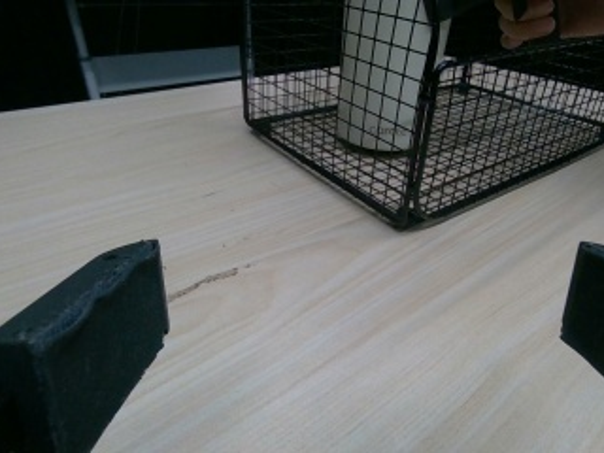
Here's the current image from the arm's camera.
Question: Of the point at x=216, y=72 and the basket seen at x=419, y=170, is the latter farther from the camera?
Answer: no

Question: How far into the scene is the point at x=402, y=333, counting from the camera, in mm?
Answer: Maybe 188 mm.

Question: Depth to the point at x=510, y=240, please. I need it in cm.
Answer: 24.9 cm.

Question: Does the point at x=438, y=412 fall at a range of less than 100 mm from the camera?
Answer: no

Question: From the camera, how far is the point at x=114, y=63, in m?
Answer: Depth: 1.691 m.

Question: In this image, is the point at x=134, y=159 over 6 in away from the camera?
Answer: yes

